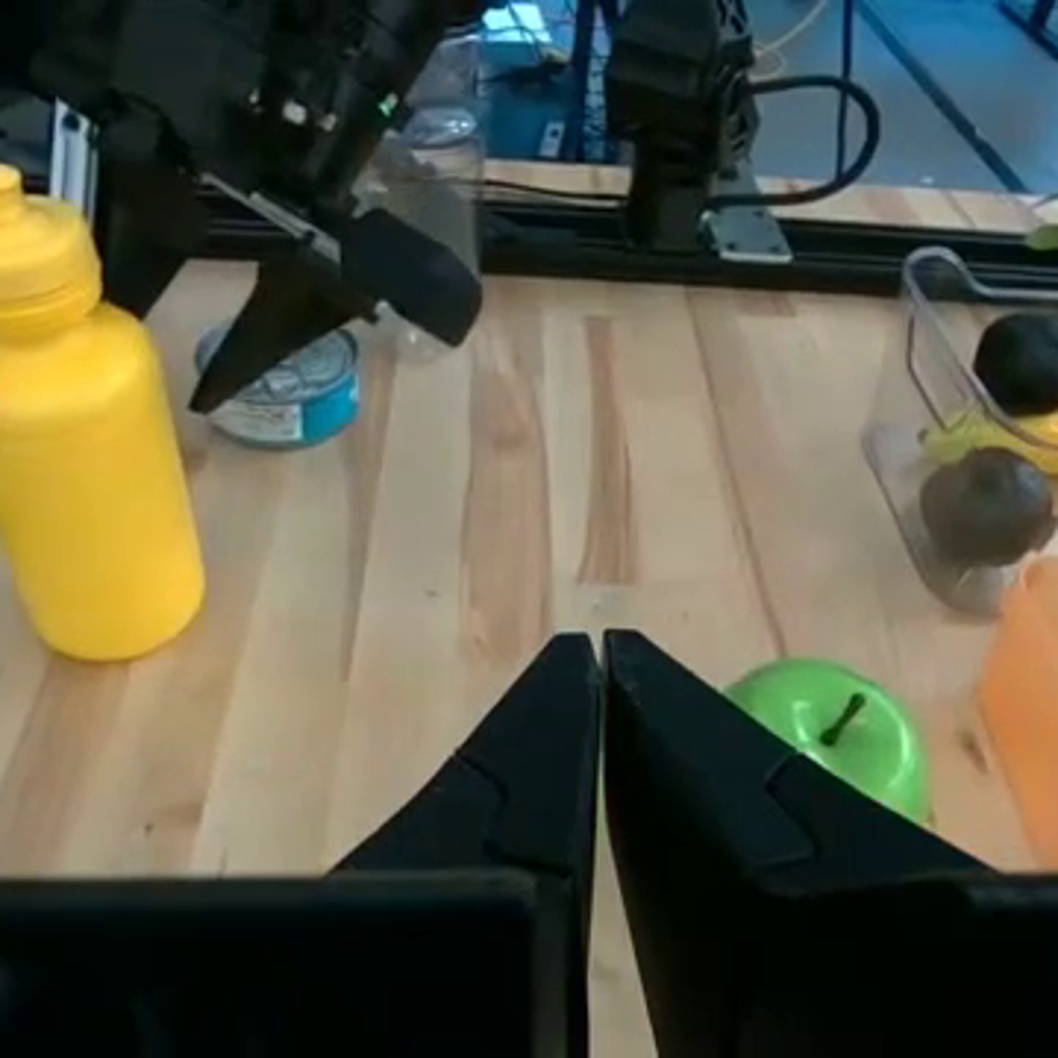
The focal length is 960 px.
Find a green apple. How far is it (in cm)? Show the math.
Location: (818, 706)
Opposite edges: (764, 668), (928, 777)
Apparent size = sqrt((928 - 764)**2 + (777 - 668)**2) = 197 px
Physical size ~ 6.2 cm
Depth = focal length * physical size / apparent size = 960 * 6.2 / 197 = 30.2 cm
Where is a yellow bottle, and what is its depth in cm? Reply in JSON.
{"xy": [42, 377], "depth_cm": 31.2}
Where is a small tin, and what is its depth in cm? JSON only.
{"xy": [298, 407], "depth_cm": 48.4}
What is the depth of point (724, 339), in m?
0.61
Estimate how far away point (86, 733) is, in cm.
37.0
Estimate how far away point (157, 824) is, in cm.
34.5
